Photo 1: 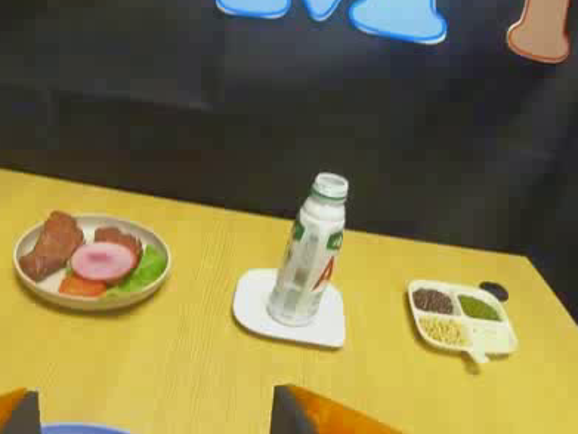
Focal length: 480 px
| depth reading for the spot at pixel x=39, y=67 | 29.1 inches |
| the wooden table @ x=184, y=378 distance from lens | 18.1 inches |
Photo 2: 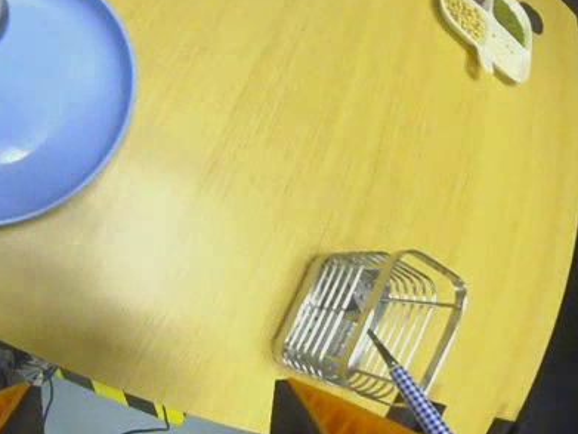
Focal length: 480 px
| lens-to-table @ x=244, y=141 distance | 14.2 inches |
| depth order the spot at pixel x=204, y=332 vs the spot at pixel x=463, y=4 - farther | the spot at pixel x=463, y=4 |
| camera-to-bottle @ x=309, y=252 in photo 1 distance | 20.9 inches |
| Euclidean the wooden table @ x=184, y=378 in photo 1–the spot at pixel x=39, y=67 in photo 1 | 26.0 inches |
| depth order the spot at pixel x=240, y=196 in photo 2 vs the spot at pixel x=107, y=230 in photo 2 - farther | the spot at pixel x=240, y=196 in photo 2 |
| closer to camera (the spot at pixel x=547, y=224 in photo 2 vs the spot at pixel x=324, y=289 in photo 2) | the spot at pixel x=324, y=289 in photo 2 |
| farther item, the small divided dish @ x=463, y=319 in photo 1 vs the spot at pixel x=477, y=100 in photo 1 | the spot at pixel x=477, y=100 in photo 1 |
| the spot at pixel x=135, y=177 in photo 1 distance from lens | 32.7 inches |
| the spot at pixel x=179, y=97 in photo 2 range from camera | 13.4 inches |
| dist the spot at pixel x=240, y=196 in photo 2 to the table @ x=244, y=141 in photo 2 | 1.9 inches |
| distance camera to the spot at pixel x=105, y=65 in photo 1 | 29.1 inches |
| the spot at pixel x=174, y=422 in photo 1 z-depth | 15.8 inches |
